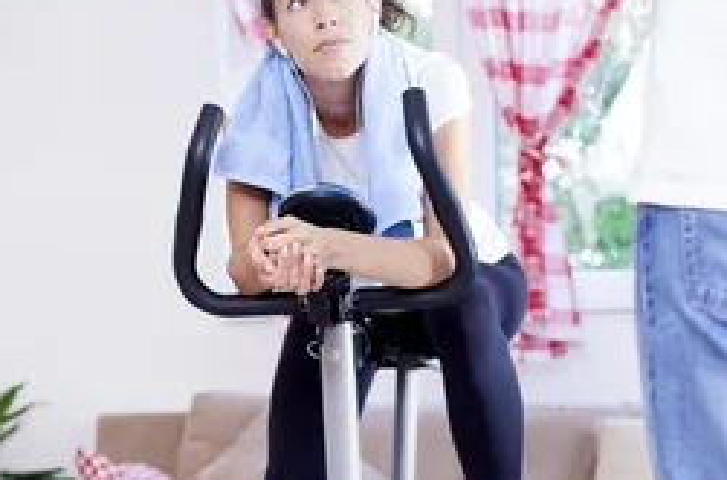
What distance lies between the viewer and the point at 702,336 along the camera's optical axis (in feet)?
5.23

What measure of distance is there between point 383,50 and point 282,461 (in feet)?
1.89

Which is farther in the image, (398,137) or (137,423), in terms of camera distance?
(137,423)

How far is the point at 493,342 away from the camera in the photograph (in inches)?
111

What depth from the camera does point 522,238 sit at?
5.33 meters

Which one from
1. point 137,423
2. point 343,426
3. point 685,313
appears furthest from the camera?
point 137,423

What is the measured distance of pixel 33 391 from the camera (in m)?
5.56

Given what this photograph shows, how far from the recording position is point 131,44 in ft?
18.4

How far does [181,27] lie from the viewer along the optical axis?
18.3ft

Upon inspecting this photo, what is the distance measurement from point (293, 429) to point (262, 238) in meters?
0.42

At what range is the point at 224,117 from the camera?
2.71 meters

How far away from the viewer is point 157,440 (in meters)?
5.20

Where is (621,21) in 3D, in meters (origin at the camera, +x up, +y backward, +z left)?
(0.56, -5.49, -0.66)

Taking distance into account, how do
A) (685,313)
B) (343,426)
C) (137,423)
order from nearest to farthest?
(685,313) → (343,426) → (137,423)

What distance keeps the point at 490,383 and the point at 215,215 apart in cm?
281

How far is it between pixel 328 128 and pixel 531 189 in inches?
97.2

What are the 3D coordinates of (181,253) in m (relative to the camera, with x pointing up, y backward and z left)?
(-0.02, -2.63, 0.23)

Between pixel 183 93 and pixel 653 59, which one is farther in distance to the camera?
pixel 183 93

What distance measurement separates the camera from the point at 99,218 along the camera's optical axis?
5.57m

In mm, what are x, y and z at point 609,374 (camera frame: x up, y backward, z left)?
(-336, -5312, -613)

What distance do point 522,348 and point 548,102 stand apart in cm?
62

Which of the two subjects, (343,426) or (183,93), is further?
(183,93)

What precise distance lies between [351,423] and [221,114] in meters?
0.42
